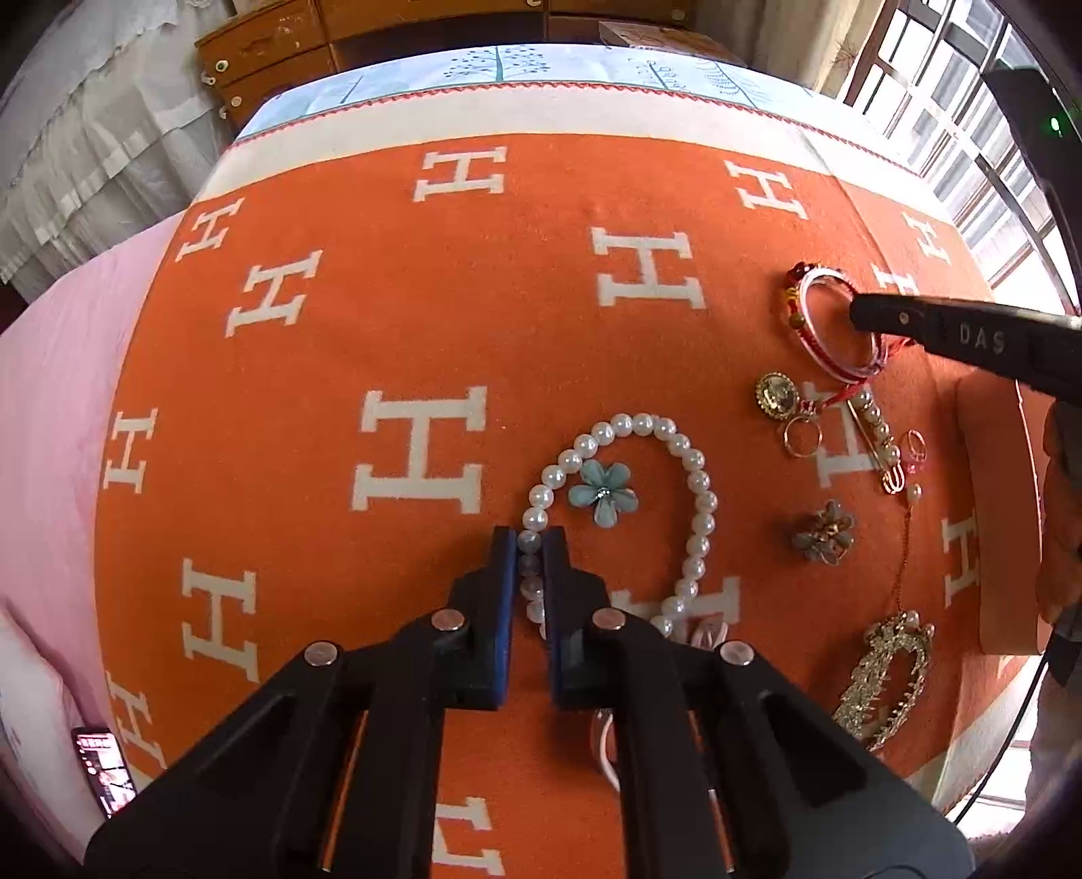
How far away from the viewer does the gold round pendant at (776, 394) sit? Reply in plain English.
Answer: Relative to the camera, the gold round pendant at (776, 394) sits at a depth of 0.140 metres.
